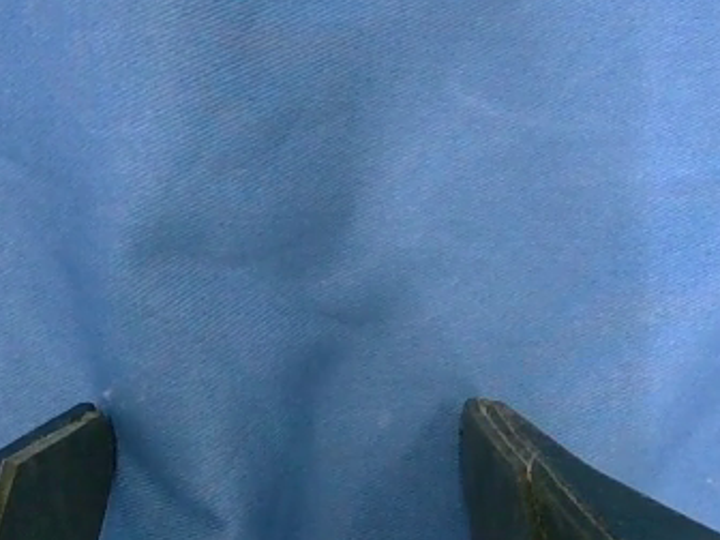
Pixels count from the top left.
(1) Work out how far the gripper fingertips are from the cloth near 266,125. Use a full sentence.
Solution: From the fingertips, the distance to the cloth near 266,125 comes to 52 millimeters.
